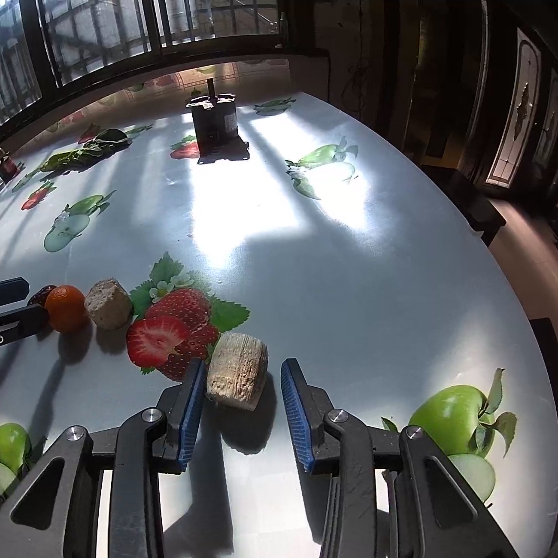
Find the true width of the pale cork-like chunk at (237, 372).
Looks like 0.024 metres.

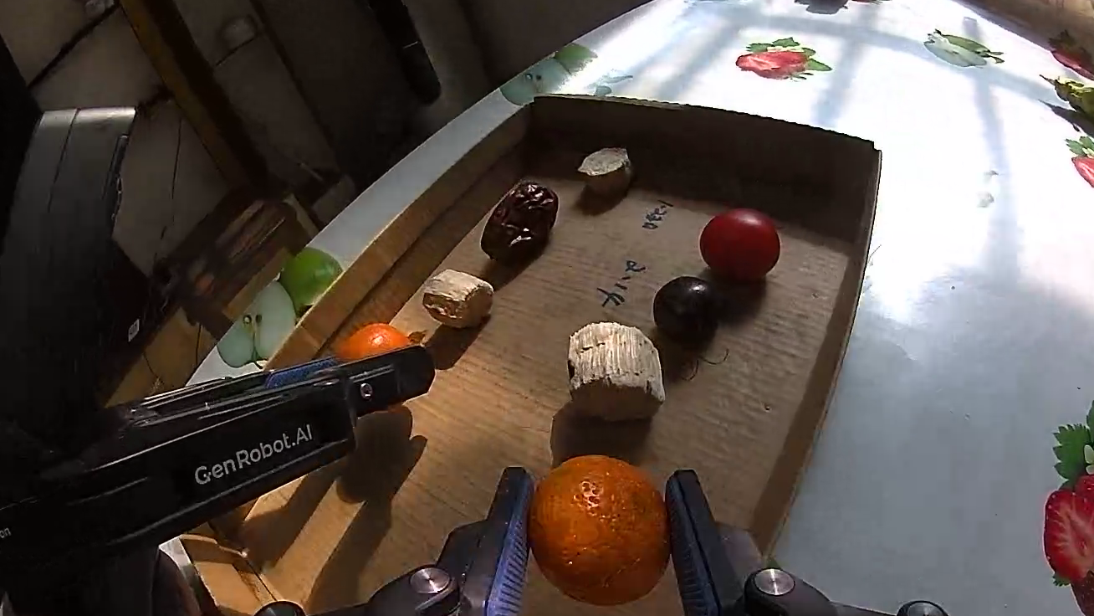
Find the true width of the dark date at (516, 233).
Looks like 0.029 metres.

